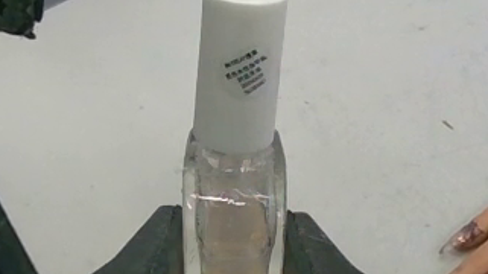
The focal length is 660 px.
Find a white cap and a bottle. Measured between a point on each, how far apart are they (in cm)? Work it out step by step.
White cap: pixel (244, 2), depth ≈ 10.9 cm
Bottle: pixel (234, 162), depth ≈ 12.2 cm
Offset in the image plane ≈ 2.7 cm
Depth offset = 12.2 − 10.9 = 1.3 cm
Distance = √(offset in the image plane² + depth offset²) = √(2.7² + 1.3²) = 3.0 cm
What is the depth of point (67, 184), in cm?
56.5
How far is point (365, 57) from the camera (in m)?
0.626
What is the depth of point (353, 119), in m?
0.577
